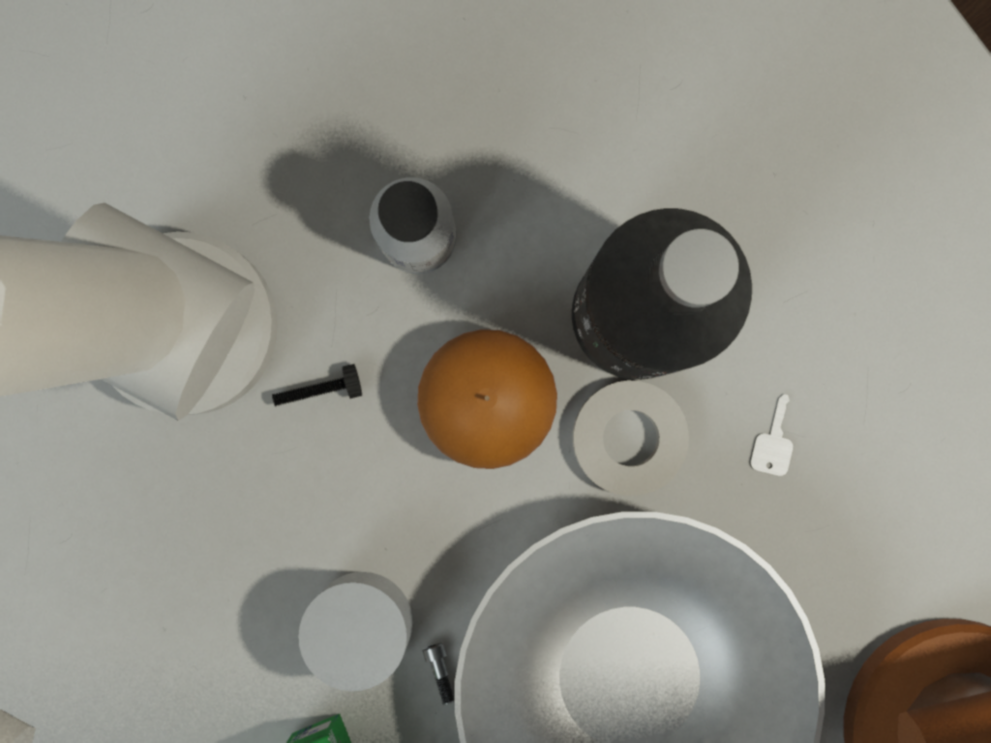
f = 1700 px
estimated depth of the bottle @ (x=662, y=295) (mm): 714
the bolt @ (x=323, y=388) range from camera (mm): 966
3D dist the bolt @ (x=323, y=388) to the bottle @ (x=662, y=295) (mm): 306
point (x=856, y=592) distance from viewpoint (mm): 975
